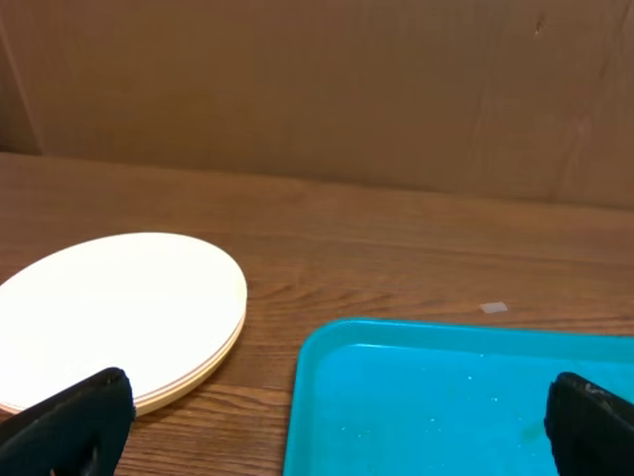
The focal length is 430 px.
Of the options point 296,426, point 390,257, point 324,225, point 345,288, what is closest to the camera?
point 296,426

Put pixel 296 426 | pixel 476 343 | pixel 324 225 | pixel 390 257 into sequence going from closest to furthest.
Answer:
pixel 296 426 → pixel 476 343 → pixel 390 257 → pixel 324 225

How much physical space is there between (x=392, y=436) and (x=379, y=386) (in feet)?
0.131

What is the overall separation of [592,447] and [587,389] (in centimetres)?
1.0

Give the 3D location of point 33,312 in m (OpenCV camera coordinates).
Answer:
(-0.220, 0.058, 0.343)

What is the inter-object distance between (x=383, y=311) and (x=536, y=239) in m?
0.251

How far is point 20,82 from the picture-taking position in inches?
24.65

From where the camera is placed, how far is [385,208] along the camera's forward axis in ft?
1.819

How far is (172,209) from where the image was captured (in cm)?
51.7

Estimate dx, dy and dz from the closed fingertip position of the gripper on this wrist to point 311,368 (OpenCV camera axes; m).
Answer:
(-0.008, 0.058, 0.209)

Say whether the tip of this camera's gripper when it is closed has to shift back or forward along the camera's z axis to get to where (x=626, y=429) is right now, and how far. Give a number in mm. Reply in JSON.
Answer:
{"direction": "back", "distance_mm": 28}

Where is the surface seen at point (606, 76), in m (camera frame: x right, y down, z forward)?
(0.362, -0.202, 0.512)

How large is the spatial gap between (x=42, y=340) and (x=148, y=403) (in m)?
0.115

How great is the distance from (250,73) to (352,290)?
1.072 ft

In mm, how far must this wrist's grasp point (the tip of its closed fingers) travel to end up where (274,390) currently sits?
218

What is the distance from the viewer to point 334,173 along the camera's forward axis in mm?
619

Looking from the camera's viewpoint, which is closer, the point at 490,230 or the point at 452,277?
the point at 452,277

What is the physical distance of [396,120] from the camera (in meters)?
0.567

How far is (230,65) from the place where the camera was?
555 millimetres

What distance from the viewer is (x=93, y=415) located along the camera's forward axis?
3.26 inches

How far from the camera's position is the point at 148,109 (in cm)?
60.7

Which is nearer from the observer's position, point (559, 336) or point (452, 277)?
point (559, 336)

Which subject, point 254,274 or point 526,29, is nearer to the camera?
point 254,274

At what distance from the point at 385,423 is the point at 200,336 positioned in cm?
14.9

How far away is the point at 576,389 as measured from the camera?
0.082m

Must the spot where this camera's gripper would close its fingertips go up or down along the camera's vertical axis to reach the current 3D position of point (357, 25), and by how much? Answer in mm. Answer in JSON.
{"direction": "up", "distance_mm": 287}

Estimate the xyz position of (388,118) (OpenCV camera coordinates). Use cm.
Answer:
(9.6, -15.9, 56.6)
